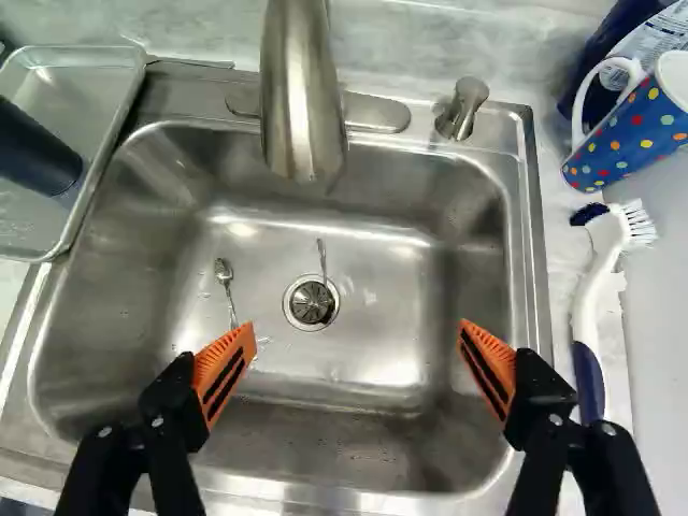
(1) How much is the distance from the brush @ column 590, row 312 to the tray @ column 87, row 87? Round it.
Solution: Around 74 cm, point to point.
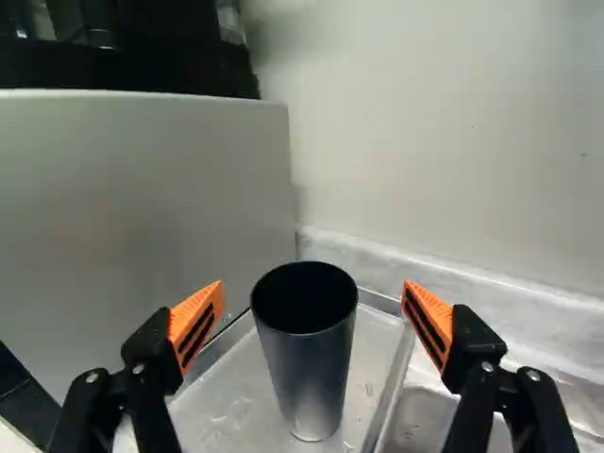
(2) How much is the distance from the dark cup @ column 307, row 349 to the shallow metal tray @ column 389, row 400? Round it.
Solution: Around 18 cm, point to point.
